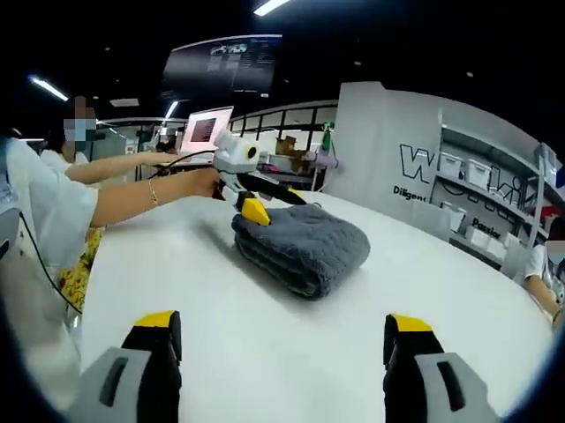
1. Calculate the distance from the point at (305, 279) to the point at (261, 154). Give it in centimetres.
About 300.9 centimetres
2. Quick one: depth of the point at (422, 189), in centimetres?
About 190.7 centimetres
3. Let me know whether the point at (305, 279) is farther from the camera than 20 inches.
No
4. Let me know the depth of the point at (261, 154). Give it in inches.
About 115.1 inches
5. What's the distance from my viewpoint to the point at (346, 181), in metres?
About 2.702 metres
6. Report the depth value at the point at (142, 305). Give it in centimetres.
About 15.1 centimetres
